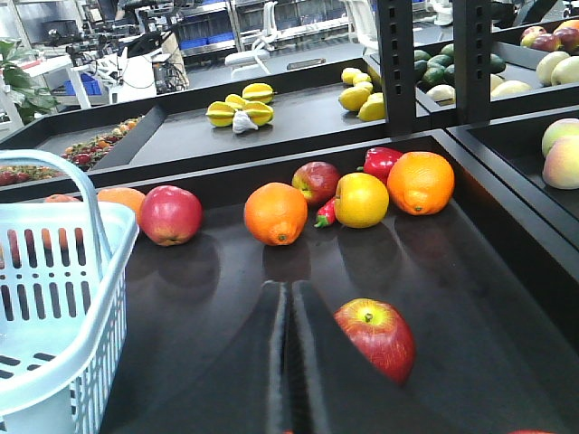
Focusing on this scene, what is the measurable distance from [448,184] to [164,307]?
1.393 ft

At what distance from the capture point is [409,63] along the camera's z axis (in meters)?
0.76

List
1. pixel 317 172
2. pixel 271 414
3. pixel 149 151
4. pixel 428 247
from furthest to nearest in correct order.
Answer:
1. pixel 149 151
2. pixel 317 172
3. pixel 428 247
4. pixel 271 414

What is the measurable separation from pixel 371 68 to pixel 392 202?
736 millimetres

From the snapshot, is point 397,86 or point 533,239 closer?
point 533,239

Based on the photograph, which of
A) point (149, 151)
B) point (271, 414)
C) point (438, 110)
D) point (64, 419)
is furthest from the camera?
point (149, 151)

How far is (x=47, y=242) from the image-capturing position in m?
0.49

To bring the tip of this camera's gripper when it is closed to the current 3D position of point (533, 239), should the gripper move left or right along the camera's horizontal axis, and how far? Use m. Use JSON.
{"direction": "right", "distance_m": 0.246}

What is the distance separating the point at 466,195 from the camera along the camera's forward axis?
64.0 cm

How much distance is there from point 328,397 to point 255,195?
594 millimetres

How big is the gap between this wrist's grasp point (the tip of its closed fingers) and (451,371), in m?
0.35

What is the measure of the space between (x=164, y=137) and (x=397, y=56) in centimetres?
80.6

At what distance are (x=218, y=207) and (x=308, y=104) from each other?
64.2 centimetres

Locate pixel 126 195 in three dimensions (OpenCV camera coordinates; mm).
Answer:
(-275, -20, 743)

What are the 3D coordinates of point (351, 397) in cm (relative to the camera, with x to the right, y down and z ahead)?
(0.9, 2.9, 6.9)

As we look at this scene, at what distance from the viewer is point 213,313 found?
0.56 metres

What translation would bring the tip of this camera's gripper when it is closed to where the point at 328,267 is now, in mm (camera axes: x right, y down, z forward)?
(49, 50, 480)

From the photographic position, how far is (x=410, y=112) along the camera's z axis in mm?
792

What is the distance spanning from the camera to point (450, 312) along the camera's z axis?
1.593 ft

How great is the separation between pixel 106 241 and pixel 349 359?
39.9 centimetres

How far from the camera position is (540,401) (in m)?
0.37

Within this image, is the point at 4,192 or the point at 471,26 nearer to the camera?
the point at 471,26

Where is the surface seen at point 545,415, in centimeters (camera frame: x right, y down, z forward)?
(20.2, 16.6, 36.2)

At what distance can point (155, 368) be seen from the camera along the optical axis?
0.49 meters

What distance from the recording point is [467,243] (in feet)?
1.94

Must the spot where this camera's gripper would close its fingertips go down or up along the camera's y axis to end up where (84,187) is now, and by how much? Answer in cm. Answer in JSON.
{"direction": "up", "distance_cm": 4.8}

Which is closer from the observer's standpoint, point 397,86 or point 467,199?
point 467,199
